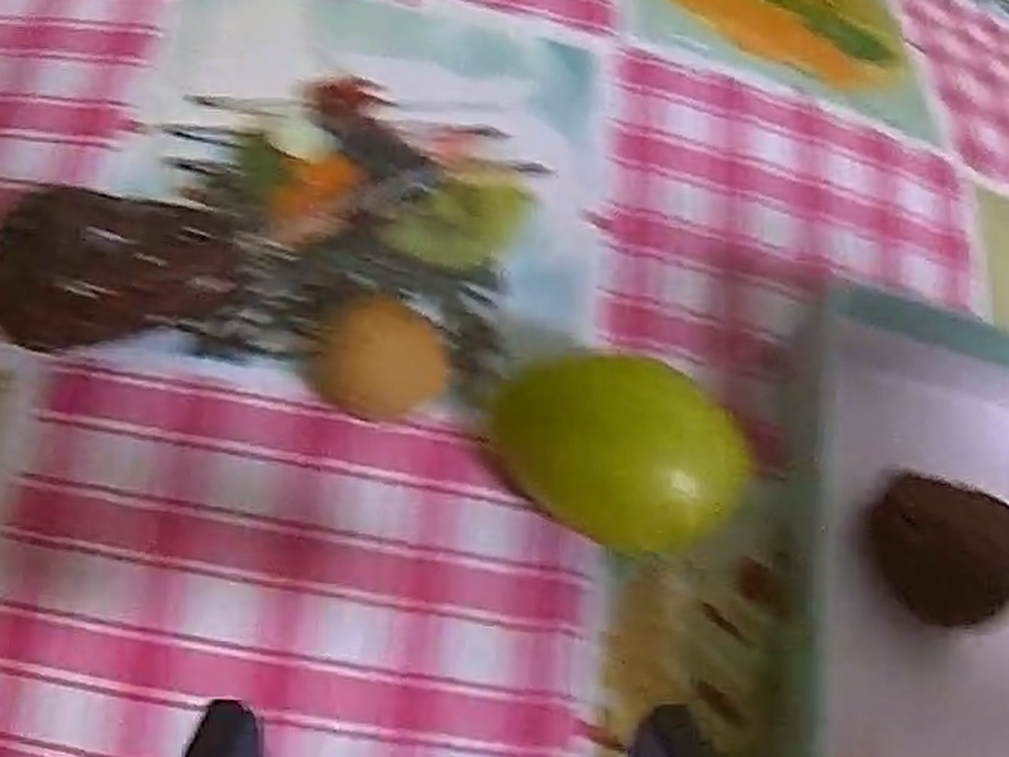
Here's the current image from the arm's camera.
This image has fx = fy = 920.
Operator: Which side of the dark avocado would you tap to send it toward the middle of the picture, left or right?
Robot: Left.
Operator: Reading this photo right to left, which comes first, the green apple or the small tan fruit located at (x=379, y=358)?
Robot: The green apple.
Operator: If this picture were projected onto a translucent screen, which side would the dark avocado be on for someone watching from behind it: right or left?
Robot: Right.
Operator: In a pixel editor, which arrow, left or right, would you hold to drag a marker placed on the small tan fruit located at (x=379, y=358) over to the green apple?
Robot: Right.
